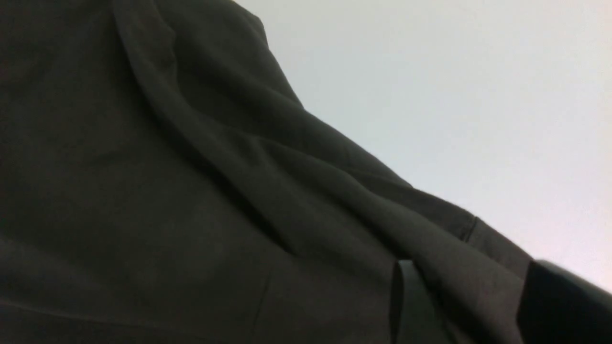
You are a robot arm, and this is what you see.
camera-nearest of the spot at pixel (162, 103) and the spot at pixel (354, 96) - The spot at pixel (162, 103).
the spot at pixel (472, 91) observed depth - 29.1cm.
the spot at pixel (554, 27) or the spot at pixel (449, 202) farther away - The spot at pixel (554, 27).
estimated depth of the spot at pixel (531, 113) - 29.1cm.
depth to the spot at pixel (486, 110) - 28.8cm.
